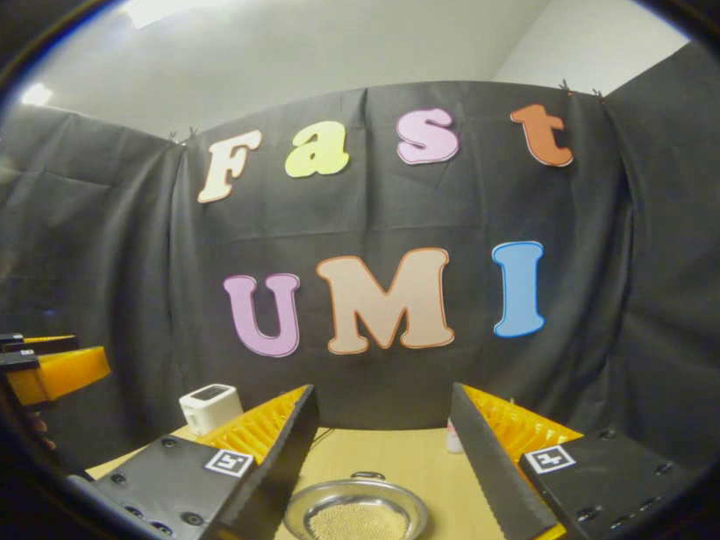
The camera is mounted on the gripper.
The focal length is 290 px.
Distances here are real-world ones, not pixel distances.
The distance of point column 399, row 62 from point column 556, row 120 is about 47.2 in.
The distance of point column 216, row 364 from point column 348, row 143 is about 37.6 in.
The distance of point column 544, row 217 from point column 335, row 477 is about 39.1 in.
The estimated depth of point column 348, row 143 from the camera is 31.2 in.
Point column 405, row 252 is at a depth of 29.7 in.
